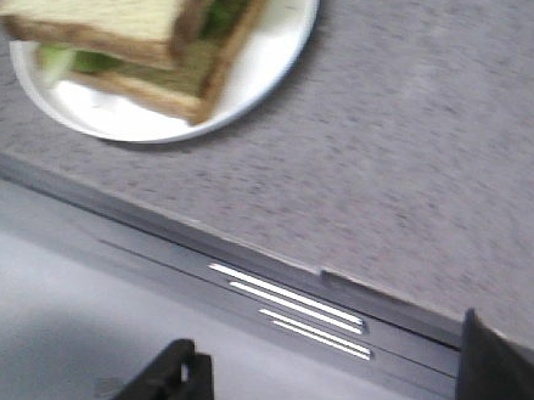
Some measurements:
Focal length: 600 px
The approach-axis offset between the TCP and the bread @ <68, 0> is 22.8 cm.
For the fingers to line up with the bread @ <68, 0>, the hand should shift 13.3 cm to the left.
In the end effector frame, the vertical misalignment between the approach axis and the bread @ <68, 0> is 6.5 cm up.
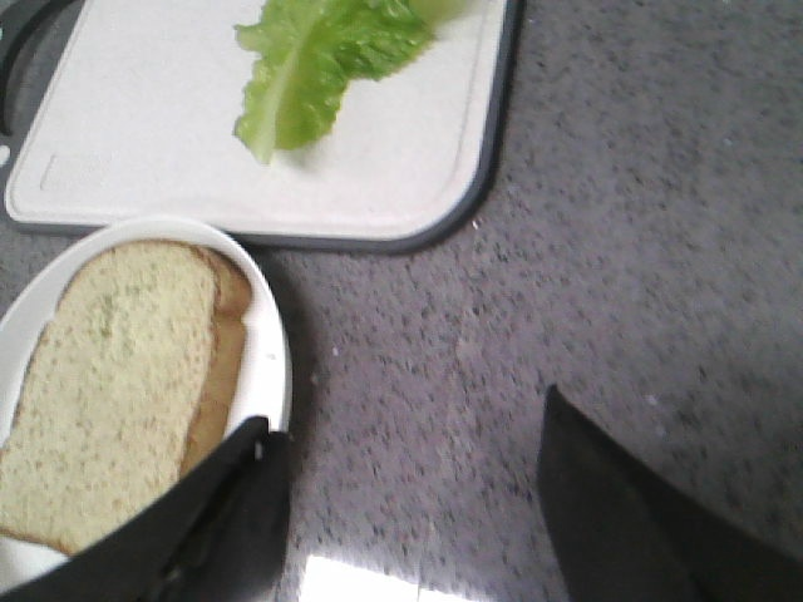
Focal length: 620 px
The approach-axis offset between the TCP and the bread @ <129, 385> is 14.0 cm.
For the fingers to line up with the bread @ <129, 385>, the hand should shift 12.1 cm to the left.
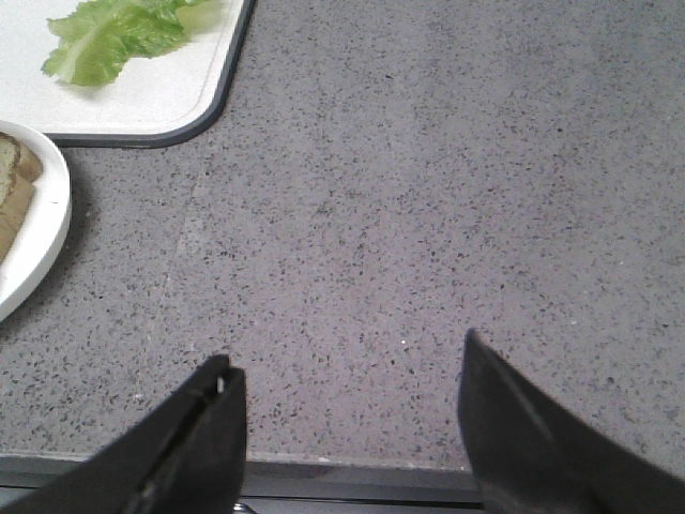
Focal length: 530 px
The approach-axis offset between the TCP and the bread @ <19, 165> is 22.4 cm.
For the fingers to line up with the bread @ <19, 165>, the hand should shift 20.1 cm to the left.
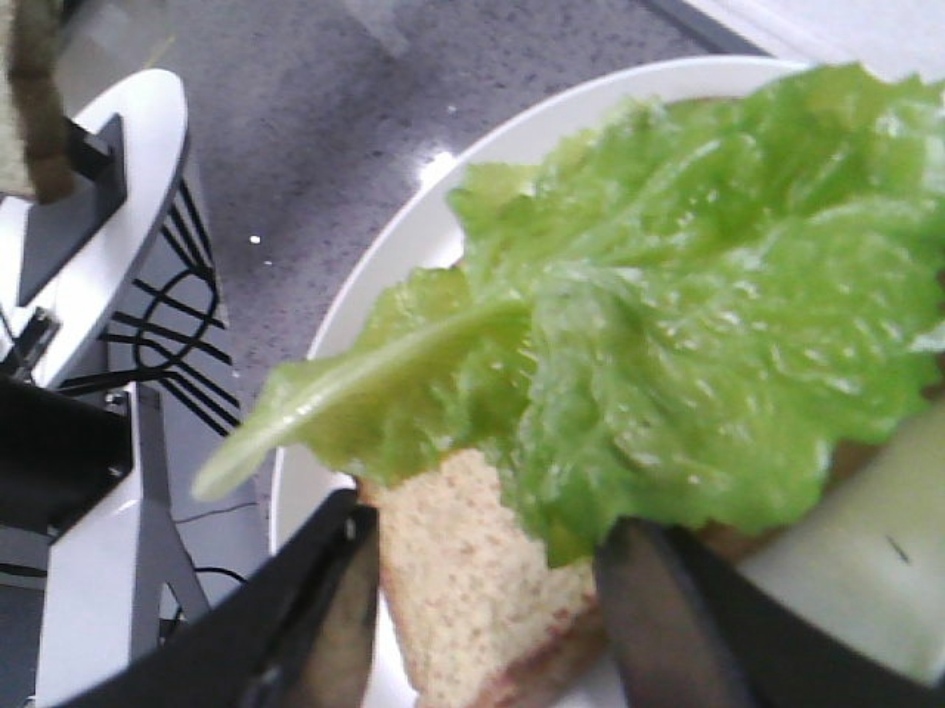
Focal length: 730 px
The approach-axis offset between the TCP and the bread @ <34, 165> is 16.3 cm.
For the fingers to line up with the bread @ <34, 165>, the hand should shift 15.6 cm to the left.
